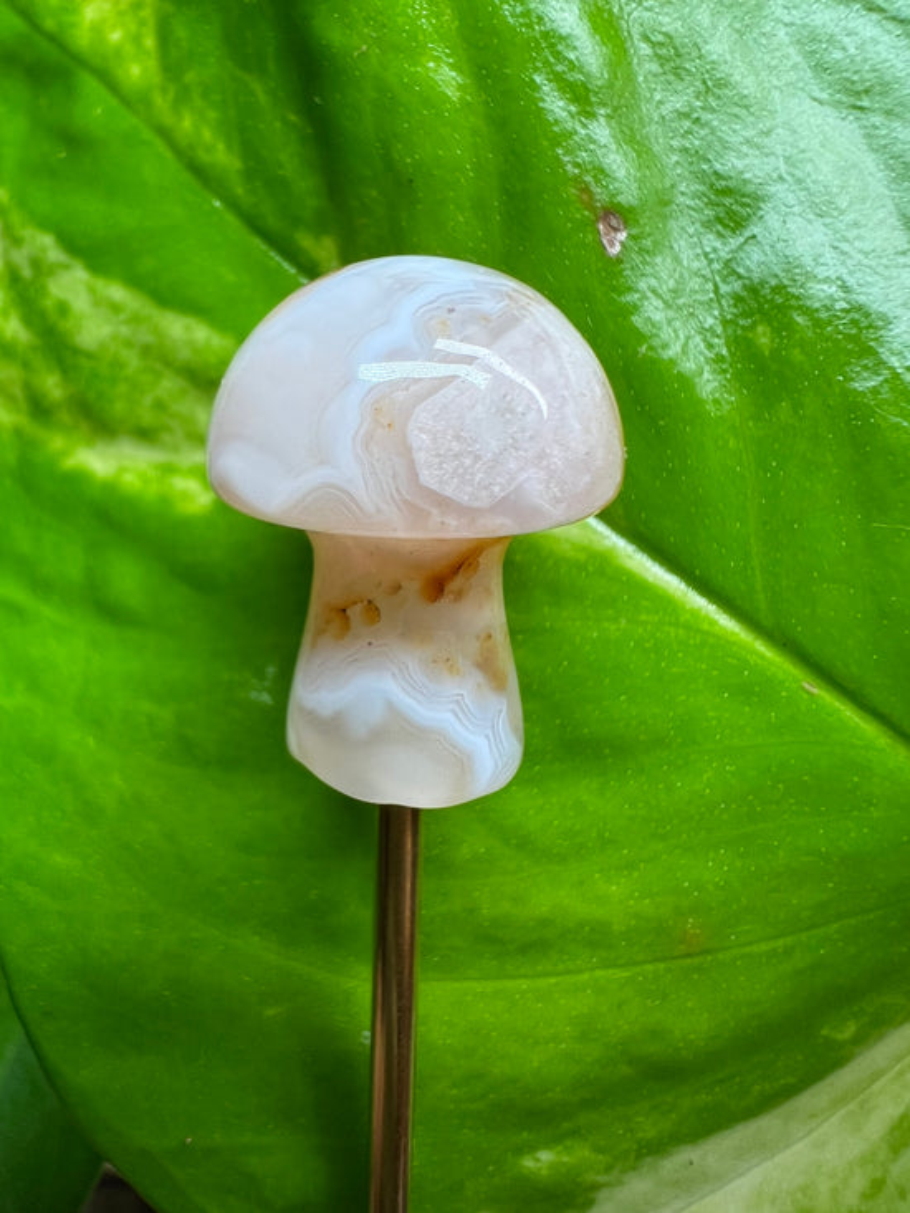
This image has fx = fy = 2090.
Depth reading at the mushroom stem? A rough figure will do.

0.08 m.

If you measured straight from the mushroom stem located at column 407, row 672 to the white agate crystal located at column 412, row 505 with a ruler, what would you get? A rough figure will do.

0.01 m.

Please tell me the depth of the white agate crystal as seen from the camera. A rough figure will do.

0.08 m.

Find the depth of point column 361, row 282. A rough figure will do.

0.08 m.

